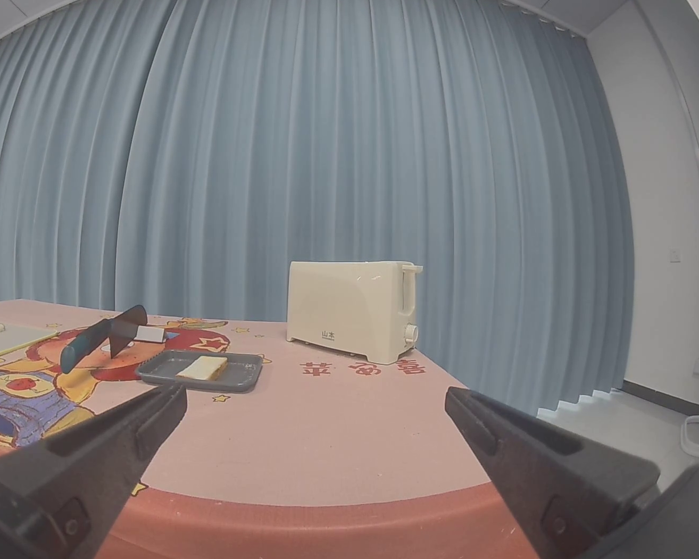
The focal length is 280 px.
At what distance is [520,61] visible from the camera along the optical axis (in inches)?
52.68

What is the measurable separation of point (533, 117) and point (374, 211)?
1.210 metres

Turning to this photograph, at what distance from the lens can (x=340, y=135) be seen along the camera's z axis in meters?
1.197

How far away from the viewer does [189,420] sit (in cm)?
22.8

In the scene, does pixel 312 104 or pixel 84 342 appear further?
pixel 312 104

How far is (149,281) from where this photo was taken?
1.098 meters

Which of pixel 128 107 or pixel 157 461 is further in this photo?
pixel 128 107

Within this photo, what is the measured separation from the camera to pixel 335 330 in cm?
47.2

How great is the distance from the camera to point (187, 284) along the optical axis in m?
1.149

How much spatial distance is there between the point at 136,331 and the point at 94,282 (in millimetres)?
1050

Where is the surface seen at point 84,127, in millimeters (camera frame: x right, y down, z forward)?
(-1433, -812, 964)

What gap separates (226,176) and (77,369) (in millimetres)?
1071

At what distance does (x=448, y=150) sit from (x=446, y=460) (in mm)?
1417

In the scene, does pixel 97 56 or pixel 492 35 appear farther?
pixel 492 35

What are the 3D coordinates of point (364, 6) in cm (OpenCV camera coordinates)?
(13.9, -160.7, 119.4)

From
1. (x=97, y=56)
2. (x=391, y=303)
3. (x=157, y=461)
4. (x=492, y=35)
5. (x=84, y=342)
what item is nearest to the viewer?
(x=157, y=461)

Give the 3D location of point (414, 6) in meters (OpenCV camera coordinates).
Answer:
(0.459, -1.666, 1.236)

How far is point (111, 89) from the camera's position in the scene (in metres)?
0.972

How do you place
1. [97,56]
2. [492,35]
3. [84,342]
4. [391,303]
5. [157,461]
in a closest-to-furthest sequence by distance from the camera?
[157,461]
[84,342]
[391,303]
[97,56]
[492,35]

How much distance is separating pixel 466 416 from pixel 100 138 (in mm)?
1782

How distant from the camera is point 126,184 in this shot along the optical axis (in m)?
1.007

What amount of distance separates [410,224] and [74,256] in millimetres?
1723

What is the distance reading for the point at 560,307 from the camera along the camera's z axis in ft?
4.756
